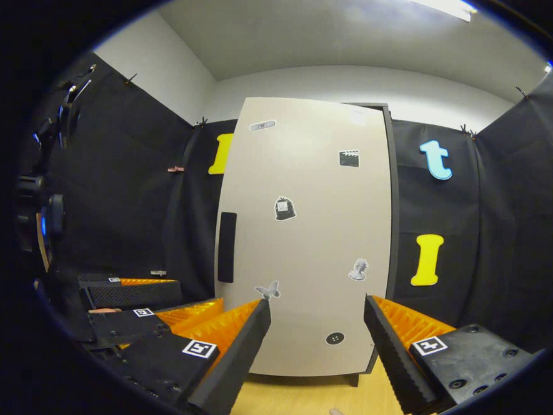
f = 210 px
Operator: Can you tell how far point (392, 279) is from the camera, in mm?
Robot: Approximately 343 millimetres.
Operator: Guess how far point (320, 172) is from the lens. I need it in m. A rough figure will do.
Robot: Somewhere near 0.42 metres.
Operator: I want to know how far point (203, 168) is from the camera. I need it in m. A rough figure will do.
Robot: The depth is 1.11 metres.
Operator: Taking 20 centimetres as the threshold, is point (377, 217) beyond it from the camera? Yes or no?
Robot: Yes.
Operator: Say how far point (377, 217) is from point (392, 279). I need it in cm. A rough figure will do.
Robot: approx 16 centimetres
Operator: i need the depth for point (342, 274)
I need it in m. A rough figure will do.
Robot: About 0.37 metres.
